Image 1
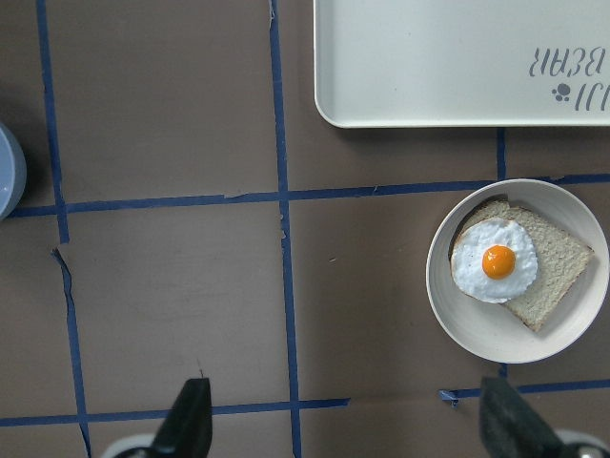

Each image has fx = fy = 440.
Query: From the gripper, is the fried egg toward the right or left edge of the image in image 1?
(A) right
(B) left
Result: A
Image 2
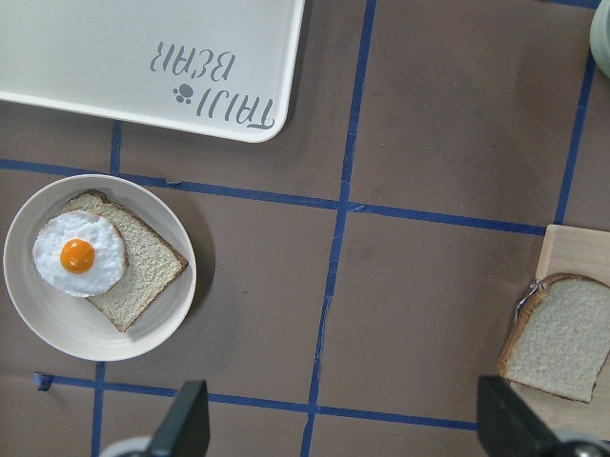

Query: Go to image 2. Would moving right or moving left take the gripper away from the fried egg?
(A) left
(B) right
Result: B
